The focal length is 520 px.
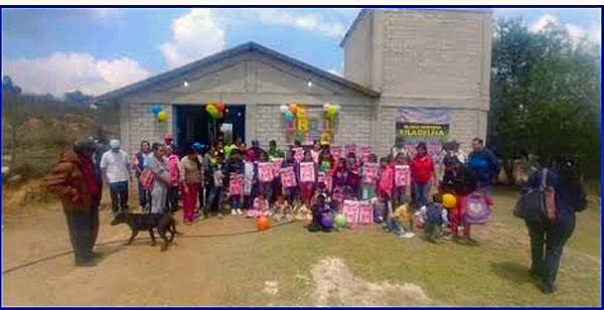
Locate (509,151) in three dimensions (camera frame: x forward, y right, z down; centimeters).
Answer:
(2086, 827, -14)

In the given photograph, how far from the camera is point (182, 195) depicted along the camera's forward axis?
983 cm

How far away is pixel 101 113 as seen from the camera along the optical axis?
83.7 feet

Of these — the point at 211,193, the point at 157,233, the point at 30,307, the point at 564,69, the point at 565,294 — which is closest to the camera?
the point at 30,307

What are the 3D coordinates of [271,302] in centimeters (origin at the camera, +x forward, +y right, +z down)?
(569, -33, 160)

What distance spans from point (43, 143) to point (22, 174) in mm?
4779

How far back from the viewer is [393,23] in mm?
13812

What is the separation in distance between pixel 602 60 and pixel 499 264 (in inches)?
126

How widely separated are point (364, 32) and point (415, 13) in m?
1.81

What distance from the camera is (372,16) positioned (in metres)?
14.0

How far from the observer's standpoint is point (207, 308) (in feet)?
17.9

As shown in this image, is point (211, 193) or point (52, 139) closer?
point (211, 193)

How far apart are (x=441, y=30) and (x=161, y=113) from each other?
7483 mm

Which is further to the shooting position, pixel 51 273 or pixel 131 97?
pixel 131 97

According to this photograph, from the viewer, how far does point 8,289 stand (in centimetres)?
602

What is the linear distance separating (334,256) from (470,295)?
1.89 metres

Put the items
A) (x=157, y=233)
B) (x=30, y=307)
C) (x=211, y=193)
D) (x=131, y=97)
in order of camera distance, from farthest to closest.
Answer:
(x=131, y=97) > (x=211, y=193) > (x=157, y=233) > (x=30, y=307)

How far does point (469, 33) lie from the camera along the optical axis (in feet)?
45.2

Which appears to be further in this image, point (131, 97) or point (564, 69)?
point (564, 69)

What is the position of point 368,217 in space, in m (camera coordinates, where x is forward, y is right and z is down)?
(9.52, 1.22, 1.14)

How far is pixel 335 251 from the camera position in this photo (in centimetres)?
754

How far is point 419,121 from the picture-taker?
13.4 m

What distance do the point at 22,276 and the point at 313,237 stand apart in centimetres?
409
